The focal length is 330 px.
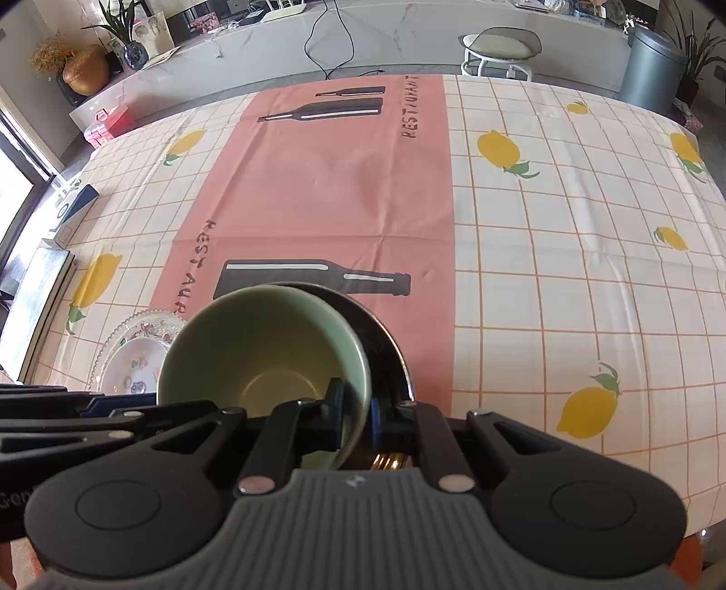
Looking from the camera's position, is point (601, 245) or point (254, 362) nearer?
point (254, 362)

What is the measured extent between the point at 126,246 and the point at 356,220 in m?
0.291

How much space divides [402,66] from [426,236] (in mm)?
1291

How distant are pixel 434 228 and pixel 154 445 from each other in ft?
0.868

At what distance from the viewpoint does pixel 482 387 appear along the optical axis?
0.716 ft

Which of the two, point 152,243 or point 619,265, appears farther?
point 152,243

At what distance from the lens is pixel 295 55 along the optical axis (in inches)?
45.83

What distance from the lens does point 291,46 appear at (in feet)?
3.680

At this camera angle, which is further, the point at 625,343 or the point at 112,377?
the point at 112,377

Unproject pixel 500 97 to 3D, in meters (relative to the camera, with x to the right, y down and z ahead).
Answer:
(0.189, -0.274, 0.358)

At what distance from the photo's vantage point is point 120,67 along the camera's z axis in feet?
4.301

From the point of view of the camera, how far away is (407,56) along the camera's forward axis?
1117 millimetres

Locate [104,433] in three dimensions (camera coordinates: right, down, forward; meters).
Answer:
(-0.073, 0.037, 0.073)

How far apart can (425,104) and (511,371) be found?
0.333 m

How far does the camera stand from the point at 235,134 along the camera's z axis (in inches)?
16.00

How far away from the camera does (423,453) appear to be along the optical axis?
0.068 meters

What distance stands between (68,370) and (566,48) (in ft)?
5.670

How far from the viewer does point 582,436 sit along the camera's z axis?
0.614 ft

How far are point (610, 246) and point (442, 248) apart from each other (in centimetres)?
16.3

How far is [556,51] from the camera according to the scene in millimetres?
904

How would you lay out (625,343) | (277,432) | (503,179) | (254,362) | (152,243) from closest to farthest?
(277,432) → (254,362) → (625,343) → (503,179) → (152,243)

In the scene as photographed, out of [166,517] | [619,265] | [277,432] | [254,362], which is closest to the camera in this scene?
[166,517]

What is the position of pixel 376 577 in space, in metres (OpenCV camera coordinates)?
(0.003, 0.037, 0.036)
